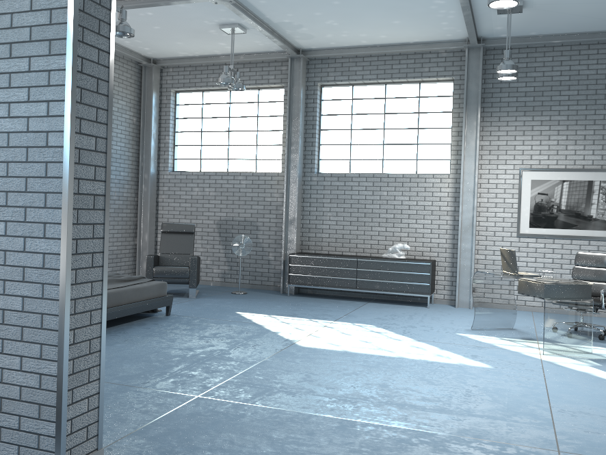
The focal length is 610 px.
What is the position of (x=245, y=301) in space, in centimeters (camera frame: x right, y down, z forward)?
(-85, 109, 896)

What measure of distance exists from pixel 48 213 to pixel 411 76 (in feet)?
25.1

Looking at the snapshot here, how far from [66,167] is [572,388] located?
4164 mm

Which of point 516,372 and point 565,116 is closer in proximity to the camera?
point 516,372

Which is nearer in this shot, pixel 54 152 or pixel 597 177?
pixel 54 152

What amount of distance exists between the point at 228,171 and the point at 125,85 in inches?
90.6

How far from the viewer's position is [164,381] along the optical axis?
463cm

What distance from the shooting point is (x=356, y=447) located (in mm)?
3464

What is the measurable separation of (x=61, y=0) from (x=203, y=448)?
241cm

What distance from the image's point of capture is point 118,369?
16.2ft

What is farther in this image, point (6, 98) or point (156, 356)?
point (156, 356)

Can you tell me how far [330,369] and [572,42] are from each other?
6.28 meters

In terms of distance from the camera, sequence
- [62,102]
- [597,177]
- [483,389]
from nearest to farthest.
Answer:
1. [62,102]
2. [483,389]
3. [597,177]

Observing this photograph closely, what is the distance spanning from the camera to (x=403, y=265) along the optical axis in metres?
9.09

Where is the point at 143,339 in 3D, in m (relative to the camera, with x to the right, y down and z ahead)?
(-1.60, 1.13, 6.08)

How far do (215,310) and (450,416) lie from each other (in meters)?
4.48

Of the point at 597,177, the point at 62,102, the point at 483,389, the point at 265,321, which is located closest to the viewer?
the point at 62,102

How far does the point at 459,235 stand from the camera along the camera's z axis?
9034 millimetres

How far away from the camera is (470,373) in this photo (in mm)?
5215

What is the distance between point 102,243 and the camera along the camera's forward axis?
10.1ft

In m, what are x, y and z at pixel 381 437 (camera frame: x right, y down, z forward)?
(0.47, 1.25, 3.63)

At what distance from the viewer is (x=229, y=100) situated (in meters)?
10.8

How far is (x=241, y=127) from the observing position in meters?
10.7
